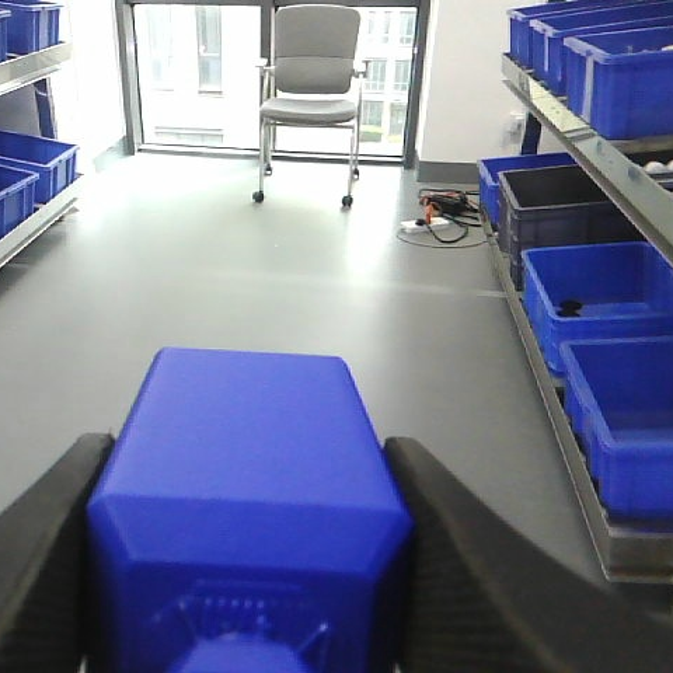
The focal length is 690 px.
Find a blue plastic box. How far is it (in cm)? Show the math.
Location: (250, 522)
Endpoints: (87, 511), (405, 511)
Apparent size = 405 - 87 = 318 px
Physical size: about 4.3 cm
Distance = focal length * physical size / apparent size = 690 * 4.3 / 318 = 9.3 cm
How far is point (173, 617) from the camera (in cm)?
8.8
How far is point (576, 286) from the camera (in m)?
1.902
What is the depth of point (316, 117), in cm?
333.3
